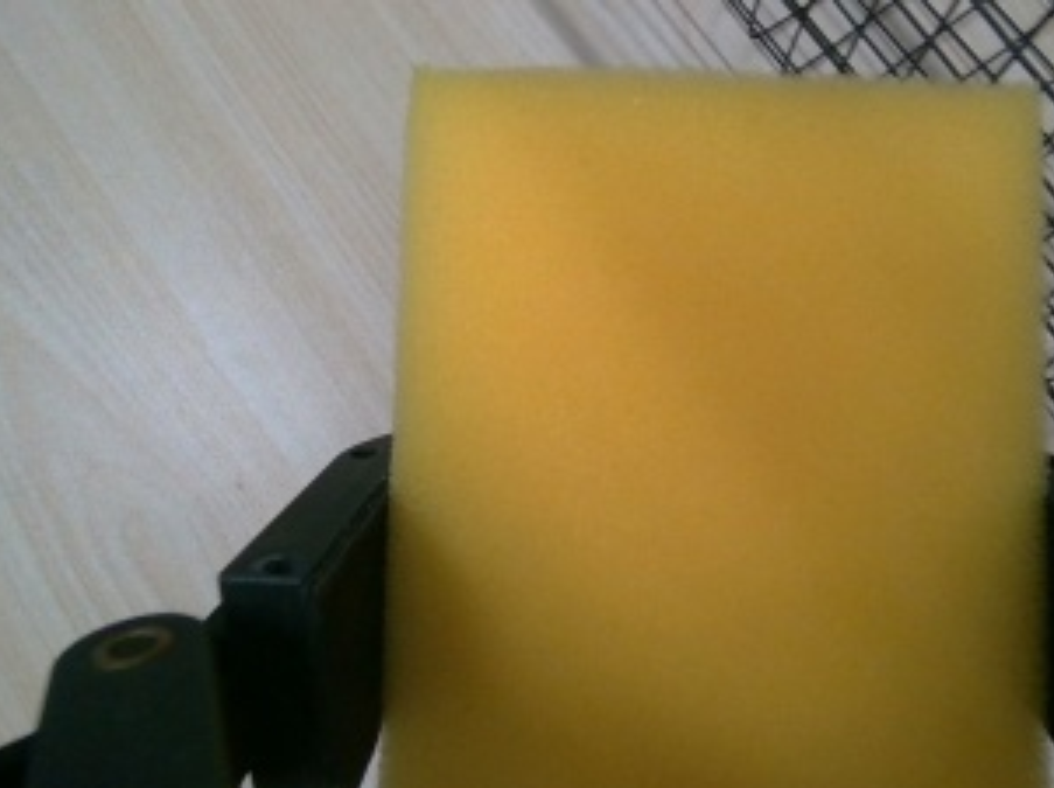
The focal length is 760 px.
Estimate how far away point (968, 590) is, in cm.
7.4
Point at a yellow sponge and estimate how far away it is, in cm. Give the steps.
Location: (716, 586)
Edge pixels: (397, 455), (1038, 455)
Span in the image = 1038 − 397 = 641 px
Physical span ≈ 6.4 cm
Depth = focal length × physical span / span in the image = 760 × 6.4 / 641 = 7.6 cm
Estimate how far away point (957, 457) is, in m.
0.074
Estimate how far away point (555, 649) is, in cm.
7.3
